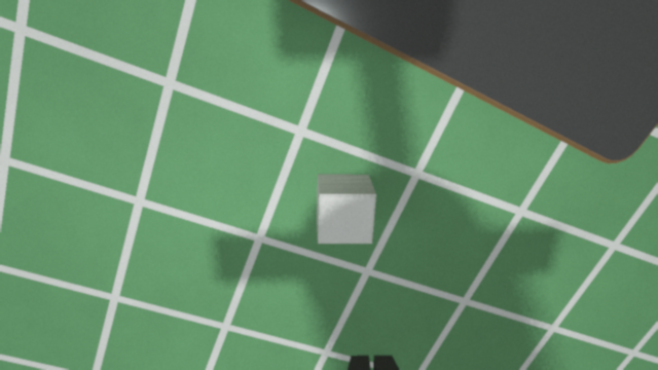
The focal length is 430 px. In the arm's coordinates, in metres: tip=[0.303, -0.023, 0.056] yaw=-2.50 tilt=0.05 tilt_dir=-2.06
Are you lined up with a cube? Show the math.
Cube: pixel (344, 209)
Going straight down, the gripper lands at: (342, 212)
Gap right in the image: about 0.001 m
Gap up in the image: about 0.001 m
Image right, in the arm's axes = (cos(yaw), sin(yaw)) = (cos(-2.50), sin(-2.50)) = (-0.801, -0.598)
Image up, in the arm's axes = (-sin(yaw), cos(yaw)) = (0.598, -0.801)
Move = gap right * image right + gap up * image up = 0.001 * (-0.801, -0.598) + 0.001 * (0.598, -0.801) = (0.000, -0.001) m
Goal = tip + move = (0.303, -0.023) + (0.000, -0.001) = (0.303, -0.024) m
Length of the move = sqrt(0.000^2 + (-0.001)^2) = 0.001 m
Lined up (within 0.02 m)? 0.001 < 0.02, so yes
